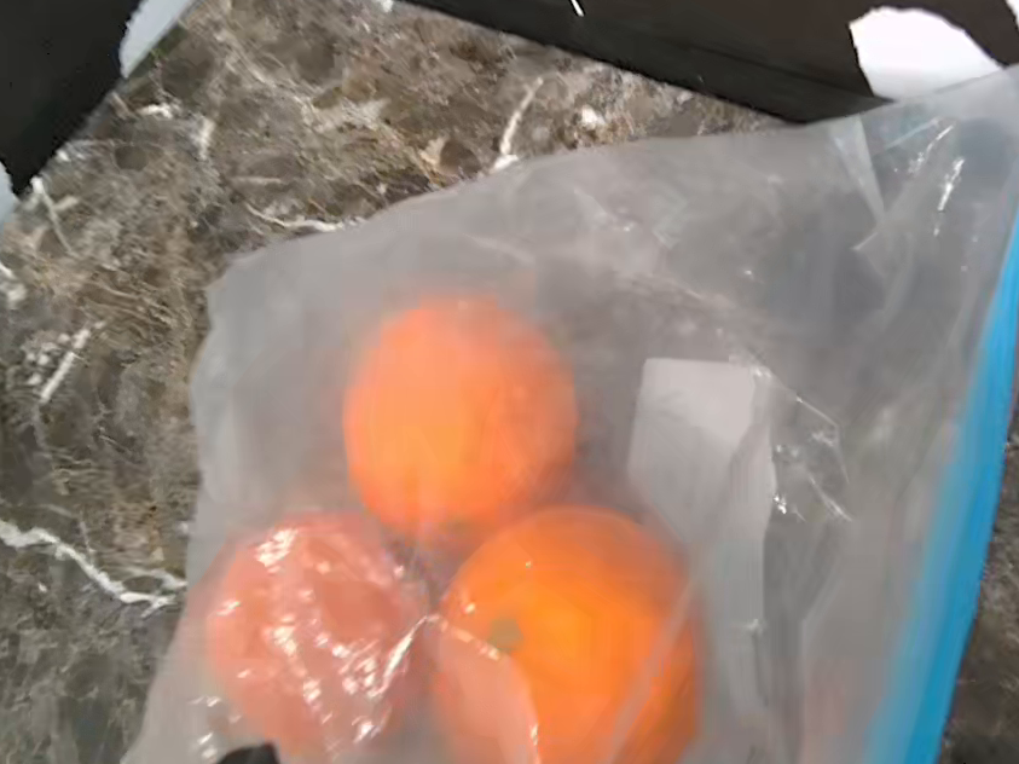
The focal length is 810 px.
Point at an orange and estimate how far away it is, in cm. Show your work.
Position in the image: (568, 649)
Edge pixels: (437, 654), (700, 668)
Apparent span = √((700 - 437)² + (668 - 654)²) = 263 px
True span ≈ 7.3 cm
Depth = focal length · true span / apparent span = 810 · 7.3 / 263 = 22.5 cm
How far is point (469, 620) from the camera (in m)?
0.222
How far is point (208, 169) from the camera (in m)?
0.440
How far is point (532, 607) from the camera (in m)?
0.217
